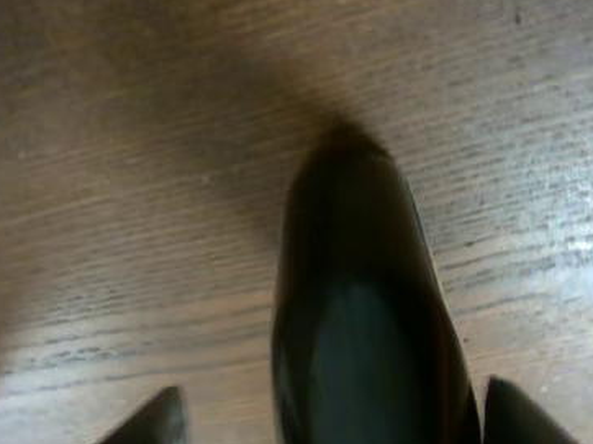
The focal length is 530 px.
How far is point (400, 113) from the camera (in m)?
0.131
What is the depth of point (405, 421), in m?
0.072
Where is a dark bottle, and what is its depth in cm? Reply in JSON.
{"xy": [375, 402], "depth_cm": 7.3}
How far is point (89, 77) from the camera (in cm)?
12.6
